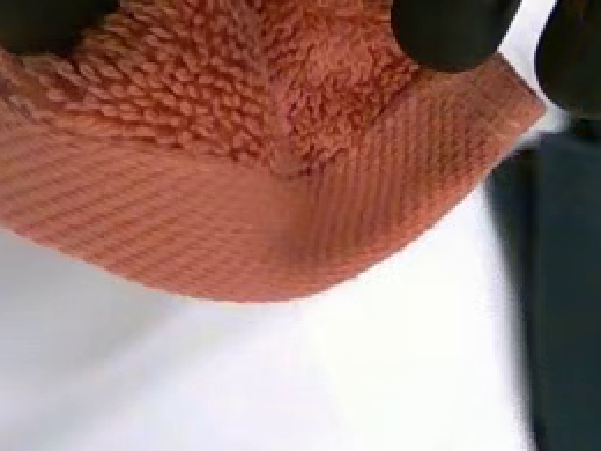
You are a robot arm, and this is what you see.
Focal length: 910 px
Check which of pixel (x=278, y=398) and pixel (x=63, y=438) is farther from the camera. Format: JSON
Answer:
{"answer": "pixel (x=278, y=398)"}
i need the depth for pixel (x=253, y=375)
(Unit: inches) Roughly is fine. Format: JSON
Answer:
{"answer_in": 11}
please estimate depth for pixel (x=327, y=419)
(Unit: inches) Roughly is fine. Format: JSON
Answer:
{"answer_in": 12}
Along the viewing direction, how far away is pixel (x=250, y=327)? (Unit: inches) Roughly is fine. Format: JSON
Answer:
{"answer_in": 11}
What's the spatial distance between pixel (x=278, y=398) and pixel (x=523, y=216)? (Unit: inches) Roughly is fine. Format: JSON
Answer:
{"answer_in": 5}
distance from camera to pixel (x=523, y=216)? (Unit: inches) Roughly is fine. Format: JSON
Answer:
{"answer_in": 14}
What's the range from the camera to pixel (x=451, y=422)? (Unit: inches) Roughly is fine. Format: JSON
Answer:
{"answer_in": 13}
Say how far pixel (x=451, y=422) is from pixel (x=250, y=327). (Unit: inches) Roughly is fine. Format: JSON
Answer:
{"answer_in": 4}
